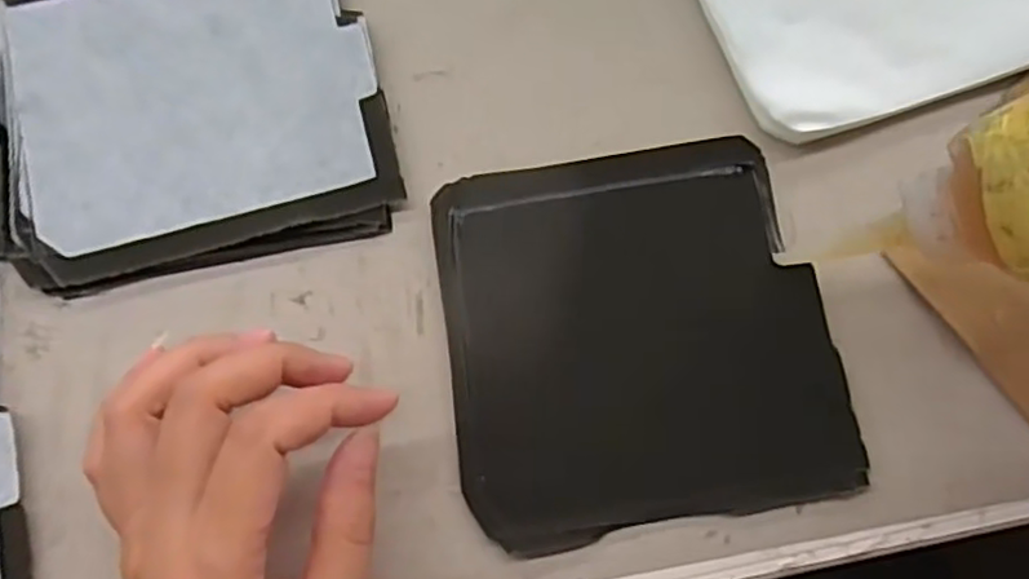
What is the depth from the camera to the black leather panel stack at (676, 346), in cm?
29.9
